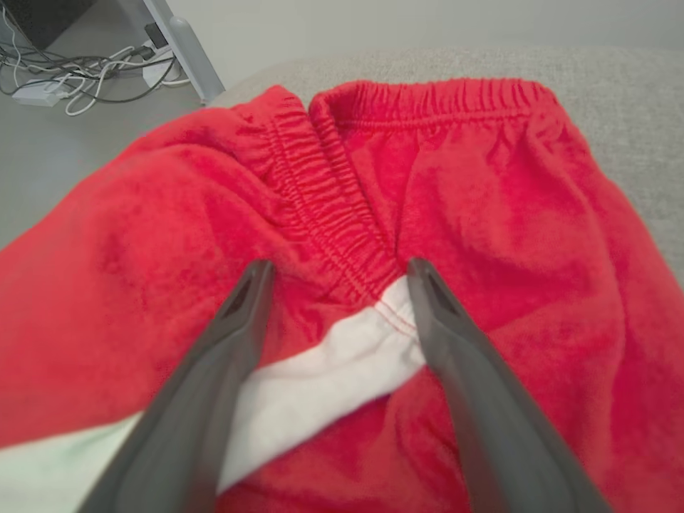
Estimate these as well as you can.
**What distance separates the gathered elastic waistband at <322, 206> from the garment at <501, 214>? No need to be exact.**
Close to 5 cm.

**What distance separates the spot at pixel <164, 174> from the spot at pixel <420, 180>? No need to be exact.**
Close to 8 cm.

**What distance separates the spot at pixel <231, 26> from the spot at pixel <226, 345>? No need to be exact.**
Close to 62 cm.

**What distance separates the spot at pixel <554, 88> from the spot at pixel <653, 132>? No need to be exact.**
Close to 4 cm.

